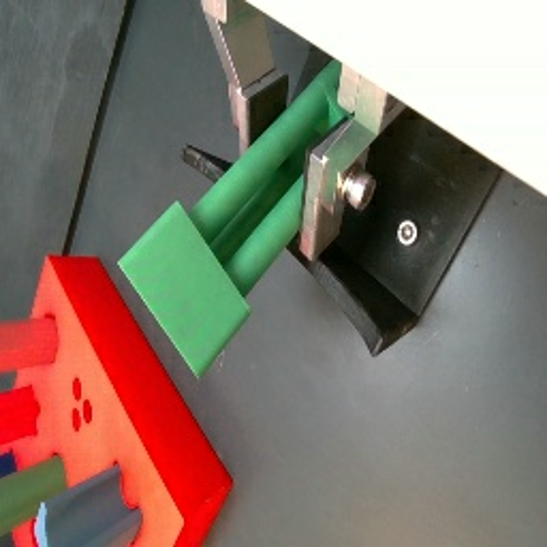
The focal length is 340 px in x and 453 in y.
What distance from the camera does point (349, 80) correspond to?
0.123m

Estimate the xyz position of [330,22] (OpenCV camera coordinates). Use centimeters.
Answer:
(1.5, -4.4, 7.7)

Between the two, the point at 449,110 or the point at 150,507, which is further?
the point at 150,507

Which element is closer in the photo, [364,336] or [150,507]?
[364,336]

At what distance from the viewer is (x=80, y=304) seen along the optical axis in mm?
292

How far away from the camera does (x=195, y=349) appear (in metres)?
0.119

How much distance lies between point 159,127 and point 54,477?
0.246 metres

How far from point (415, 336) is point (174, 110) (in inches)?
9.16

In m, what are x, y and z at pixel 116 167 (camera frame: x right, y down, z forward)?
(-0.151, -0.081, 0.333)

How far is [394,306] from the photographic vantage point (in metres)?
0.159

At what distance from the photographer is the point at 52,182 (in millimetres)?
354

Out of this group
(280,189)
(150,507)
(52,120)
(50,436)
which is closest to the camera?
(280,189)

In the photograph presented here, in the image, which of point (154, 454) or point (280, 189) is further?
point (154, 454)

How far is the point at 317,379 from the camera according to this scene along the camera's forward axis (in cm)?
21.3

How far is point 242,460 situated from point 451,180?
19.4 cm

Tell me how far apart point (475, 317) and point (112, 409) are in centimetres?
24.5

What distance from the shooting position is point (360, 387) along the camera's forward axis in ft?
0.647

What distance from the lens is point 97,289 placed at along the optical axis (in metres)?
0.318

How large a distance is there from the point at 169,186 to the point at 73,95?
0.455 ft

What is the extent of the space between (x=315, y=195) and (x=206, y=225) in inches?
1.67

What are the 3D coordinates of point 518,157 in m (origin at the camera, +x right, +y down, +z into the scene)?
(0.046, -0.016, 0.060)

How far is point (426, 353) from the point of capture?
17.7 centimetres

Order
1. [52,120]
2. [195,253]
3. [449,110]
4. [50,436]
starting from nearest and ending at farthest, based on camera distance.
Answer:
[449,110] < [195,253] < [50,436] < [52,120]
